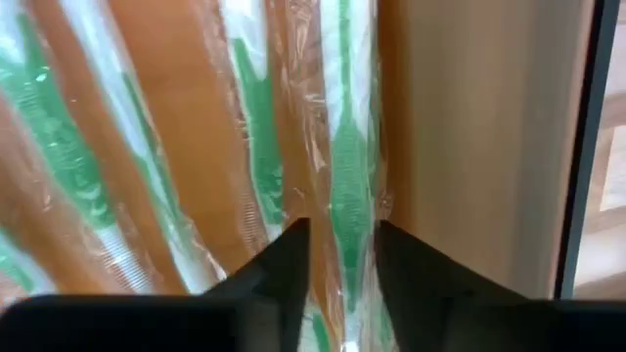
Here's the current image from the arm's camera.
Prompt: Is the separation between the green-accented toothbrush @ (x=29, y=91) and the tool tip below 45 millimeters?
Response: No.

